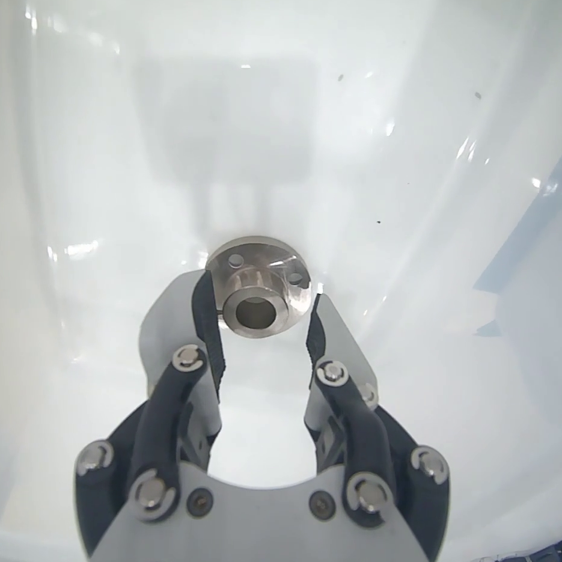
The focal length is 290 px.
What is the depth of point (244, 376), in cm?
18.8
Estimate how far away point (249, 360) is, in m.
0.18
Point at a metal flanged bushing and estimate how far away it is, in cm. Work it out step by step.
Location: (262, 291)
Edge pixels: (248, 237), (274, 334)
Span in the image = √((274 − 248)² + (334 − 237)²) = 100 px
Physical span ≈ 4.6 cm
Depth = focal length × physical span / span in the image = 290 × 4.6 / 100 = 13.3 cm
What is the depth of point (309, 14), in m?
0.09
